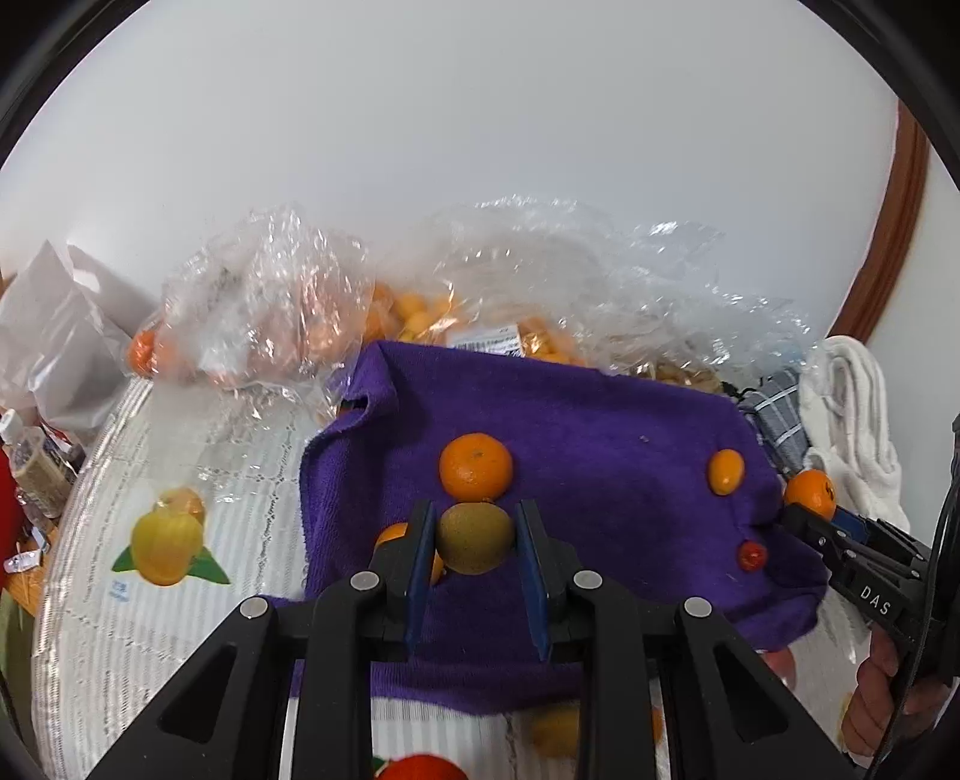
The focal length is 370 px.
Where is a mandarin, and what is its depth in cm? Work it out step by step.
Location: (476, 468)
Edges: (438, 468), (513, 468)
Span in pixels = 513 - 438 = 75 px
Actual span ≈ 4.1 cm
Distance = focal length * actual span / span in pixels = 370 * 4.1 / 75 = 20.2 cm
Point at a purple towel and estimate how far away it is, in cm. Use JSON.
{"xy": [600, 432], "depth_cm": 27.3}
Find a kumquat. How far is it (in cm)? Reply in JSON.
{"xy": [726, 471], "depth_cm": 23.9}
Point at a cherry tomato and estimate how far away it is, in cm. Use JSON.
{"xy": [752, 555], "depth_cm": 19.4}
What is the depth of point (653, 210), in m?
0.295
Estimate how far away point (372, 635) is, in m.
0.064
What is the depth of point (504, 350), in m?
0.275
